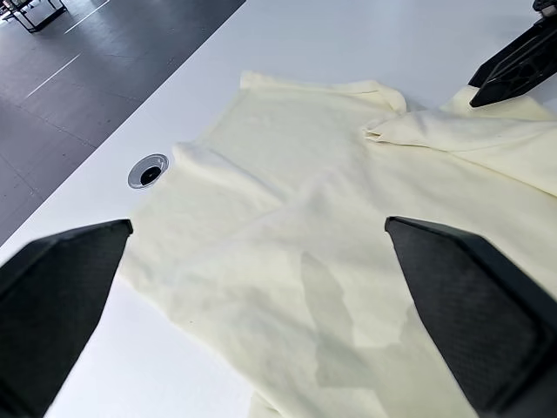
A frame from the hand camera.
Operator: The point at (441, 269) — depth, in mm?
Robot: About 69 mm from the camera.
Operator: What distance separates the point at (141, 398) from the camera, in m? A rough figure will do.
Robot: 0.21 m or so.
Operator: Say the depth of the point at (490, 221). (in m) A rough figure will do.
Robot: Close to 0.20 m.
